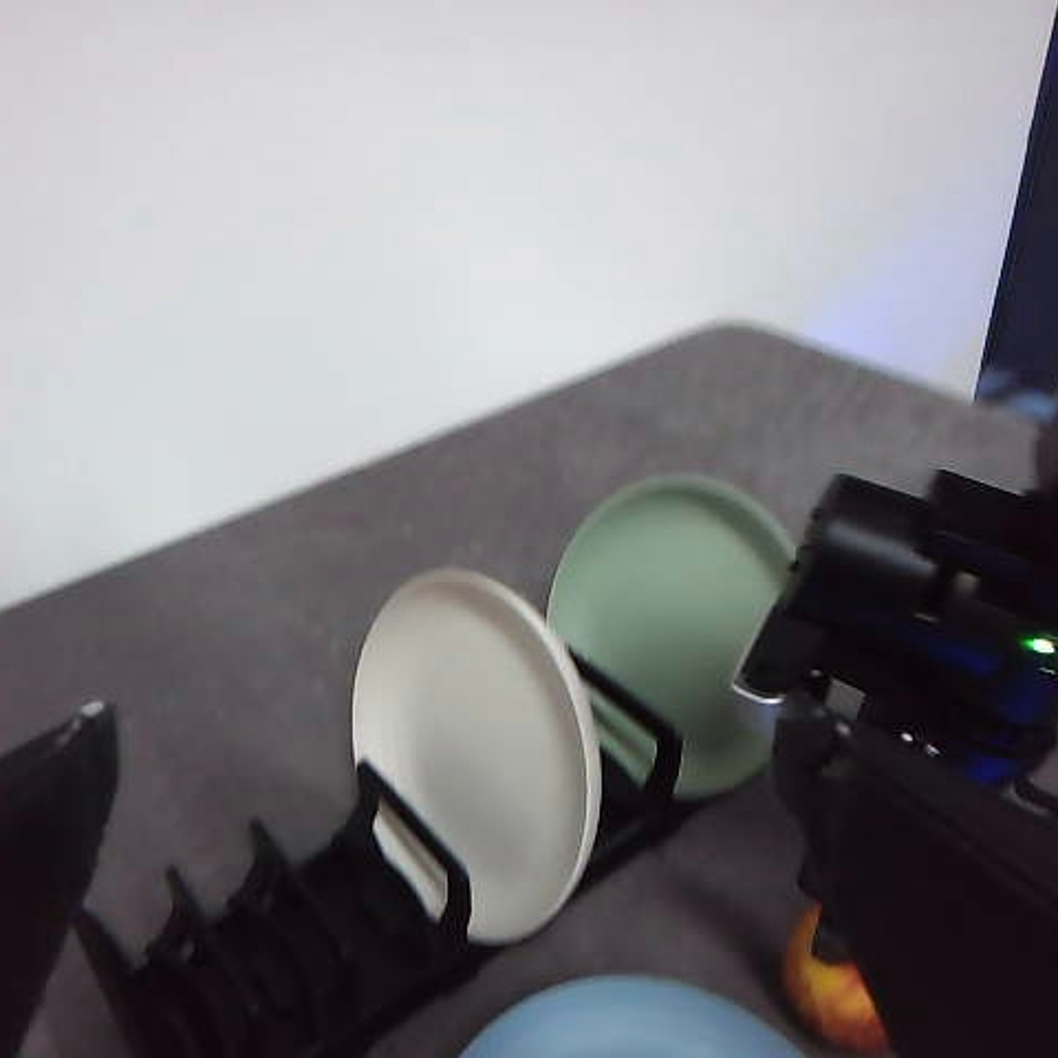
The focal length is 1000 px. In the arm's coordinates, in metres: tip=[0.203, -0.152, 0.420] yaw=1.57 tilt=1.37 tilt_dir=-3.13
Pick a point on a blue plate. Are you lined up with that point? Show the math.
Blue plate: at (598, 1015)
Spot straight below the gripper: below the picture
Offset right in the picture ≈ 0.047 m
Offset up in the picture ≈ 0.207 m
Picture right, in the arm's axes = (cos(yaw), sin(yaw)) = (cos(1.57), sin(1.57)) = (0.001, 1.000)
Picture up, in the arm's axes = (-sin(yaw), cos(yaw)) = (-1.000, 0.001)
Move = offset right × picture right + offset up × picture up = 0.047 × (0.001, 1.000) + 0.207 × (-1.000, 0.001) = (-0.207, 0.047) m
Goal = tip + move = (0.203, -0.152) + (-0.207, 0.047) = (-0.004, -0.105) m
Distance to move = √((-0.207)² + 0.047²) = 0.212 m
Lined up (within 0.02 m)? 0.212 ≥ 0.02, so no
